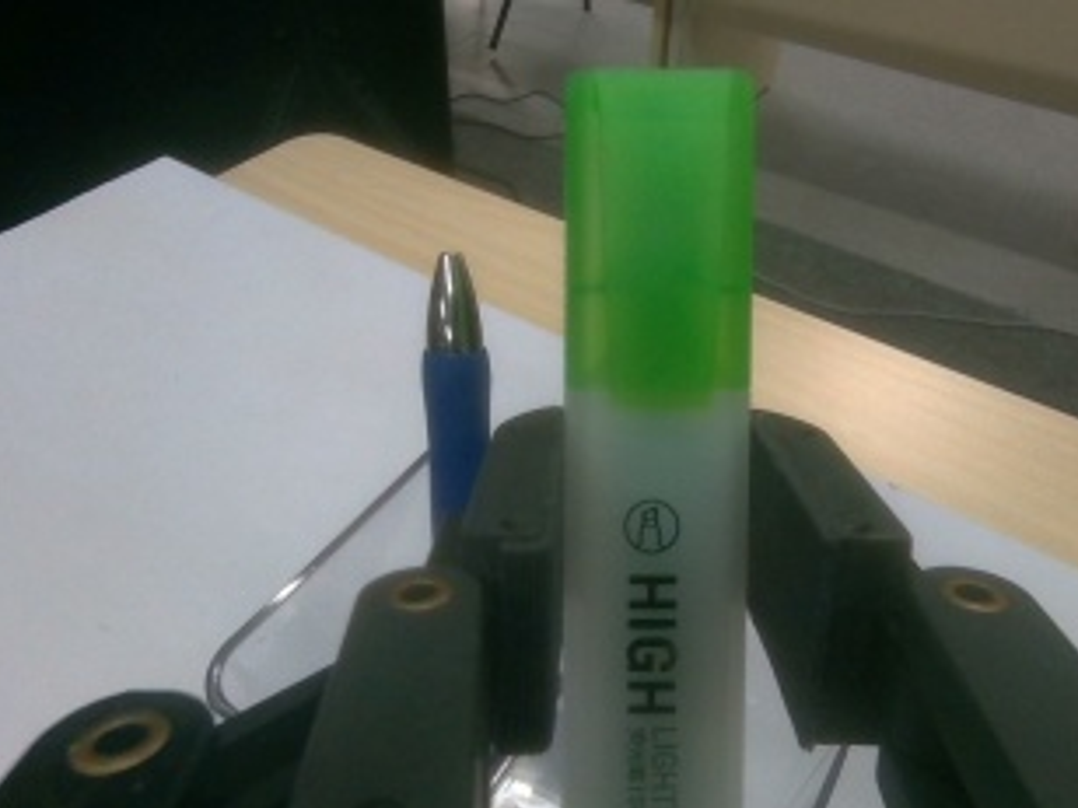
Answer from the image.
- Wider than 2 inches? I mean the bright green cap.
(A) Yes
(B) No
- B
- Which is the far one, the bright green cap or the pen located at (456, 358)?
(A) the bright green cap
(B) the pen
- B
- From end to end, how long is the bright green cap?
(A) 0.7 inches
(B) 0.3 inches
(C) 1.3 inches
(D) 2.6 inches
- C
